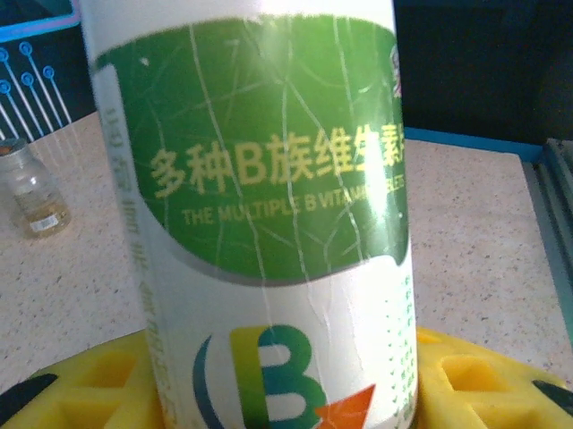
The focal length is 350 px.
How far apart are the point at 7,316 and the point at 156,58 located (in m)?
0.341

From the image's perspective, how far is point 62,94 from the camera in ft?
1.896

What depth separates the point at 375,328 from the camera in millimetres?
50

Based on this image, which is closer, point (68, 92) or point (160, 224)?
point (160, 224)

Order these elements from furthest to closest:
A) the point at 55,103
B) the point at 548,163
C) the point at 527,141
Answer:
the point at 55,103 > the point at 527,141 > the point at 548,163

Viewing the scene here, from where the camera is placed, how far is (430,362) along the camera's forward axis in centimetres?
6.4

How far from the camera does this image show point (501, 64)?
477mm

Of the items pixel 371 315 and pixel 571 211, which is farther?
pixel 571 211

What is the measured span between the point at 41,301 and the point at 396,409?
13.30 inches

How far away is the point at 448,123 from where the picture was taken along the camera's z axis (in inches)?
21.60

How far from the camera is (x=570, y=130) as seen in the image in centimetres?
49.0

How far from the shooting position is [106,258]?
33.7 cm

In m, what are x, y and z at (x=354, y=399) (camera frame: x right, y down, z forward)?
(0.010, 0.026, 0.049)

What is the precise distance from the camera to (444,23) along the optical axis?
1.557 feet

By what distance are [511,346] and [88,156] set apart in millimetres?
547

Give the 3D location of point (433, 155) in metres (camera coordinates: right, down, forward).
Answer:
(0.205, -0.082, 0.483)

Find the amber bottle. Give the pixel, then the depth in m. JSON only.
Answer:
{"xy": [31, 192], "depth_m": 0.336}

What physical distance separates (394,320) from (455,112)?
22.39 inches
